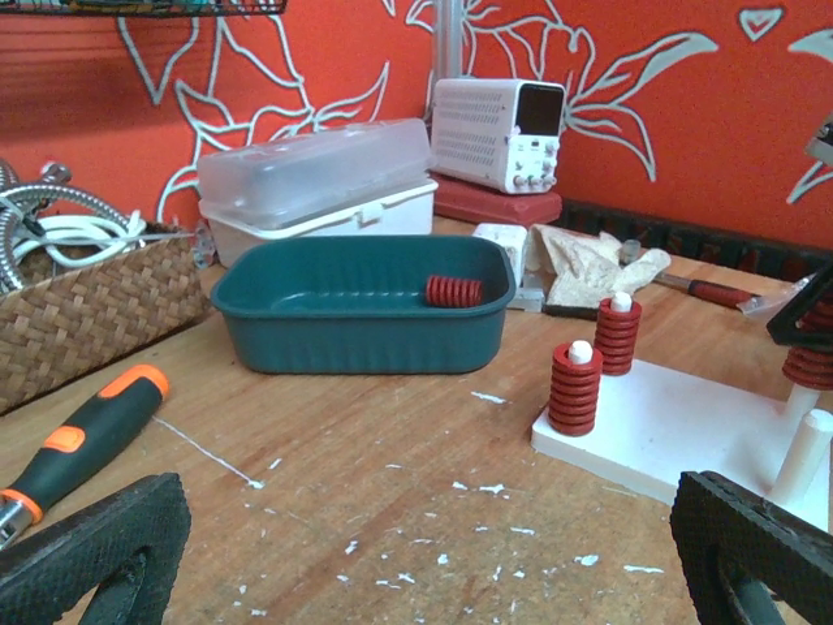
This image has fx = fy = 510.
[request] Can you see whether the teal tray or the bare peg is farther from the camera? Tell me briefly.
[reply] The farther one is the teal tray.
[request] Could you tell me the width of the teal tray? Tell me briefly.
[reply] Somewhere near 21.9 centimetres.
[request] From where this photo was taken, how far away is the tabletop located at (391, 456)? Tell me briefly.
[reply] The camera is 32.9 centimetres from the tabletop.
